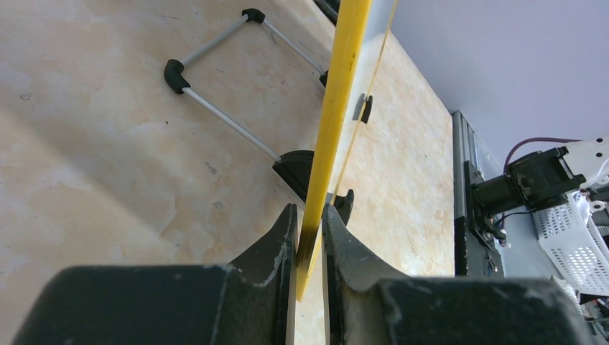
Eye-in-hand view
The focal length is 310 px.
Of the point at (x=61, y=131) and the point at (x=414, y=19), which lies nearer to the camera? The point at (x=61, y=131).
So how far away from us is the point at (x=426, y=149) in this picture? 51.8 centimeters.
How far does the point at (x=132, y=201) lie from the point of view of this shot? 16.4 centimeters.
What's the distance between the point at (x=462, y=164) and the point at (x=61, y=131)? 62.9 centimeters.
